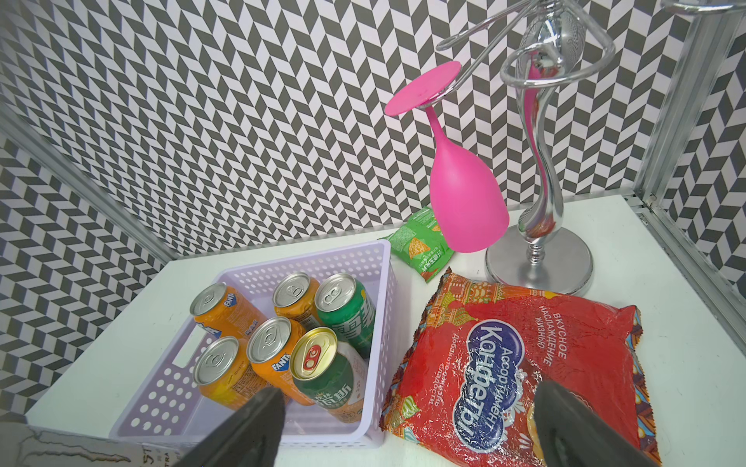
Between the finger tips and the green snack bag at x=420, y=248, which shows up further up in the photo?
the green snack bag at x=420, y=248
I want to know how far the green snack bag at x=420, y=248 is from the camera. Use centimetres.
around 45.4 centimeters
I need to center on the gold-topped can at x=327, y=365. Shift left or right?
left
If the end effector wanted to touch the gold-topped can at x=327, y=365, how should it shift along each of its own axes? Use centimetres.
left: 6.8 centimeters, down: 13.0 centimeters and forward: 12.0 centimeters
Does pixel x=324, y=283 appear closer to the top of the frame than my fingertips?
yes
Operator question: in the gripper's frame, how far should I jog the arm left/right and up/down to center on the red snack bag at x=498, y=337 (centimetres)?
right: 11.7 centimeters and down: 13.2 centimeters
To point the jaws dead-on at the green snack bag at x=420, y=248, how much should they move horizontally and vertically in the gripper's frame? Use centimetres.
right: 4.4 centimeters and down: 12.0 centimeters
